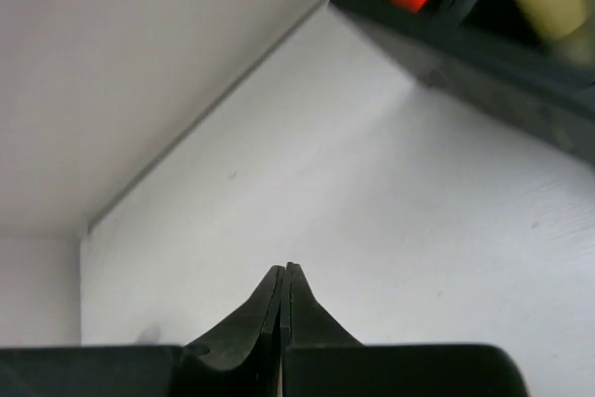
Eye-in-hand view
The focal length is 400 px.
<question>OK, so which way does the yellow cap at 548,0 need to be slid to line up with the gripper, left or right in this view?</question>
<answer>Left</answer>
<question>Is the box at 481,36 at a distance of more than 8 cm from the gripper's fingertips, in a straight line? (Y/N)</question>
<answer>Y</answer>
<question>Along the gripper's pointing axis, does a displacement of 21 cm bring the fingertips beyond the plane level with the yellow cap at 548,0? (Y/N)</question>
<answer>Y</answer>
